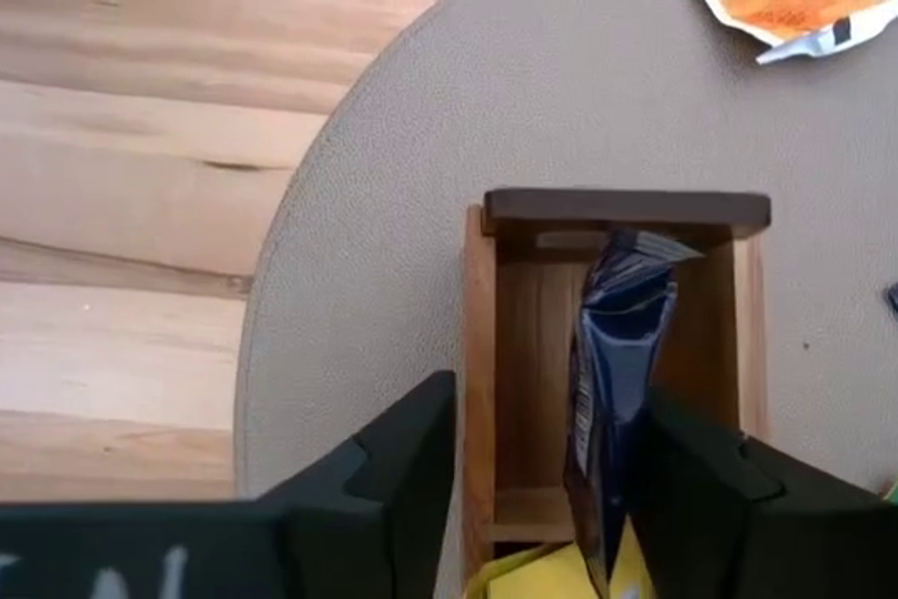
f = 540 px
To reach the wooden tray at x=479, y=348, the hand has to go left.
Expressed in the hand's own frame, the displacement to the dark blue sachet at x=616, y=391 is 0.9 cm to the right, 1.6 cm up and 2.7 cm back.
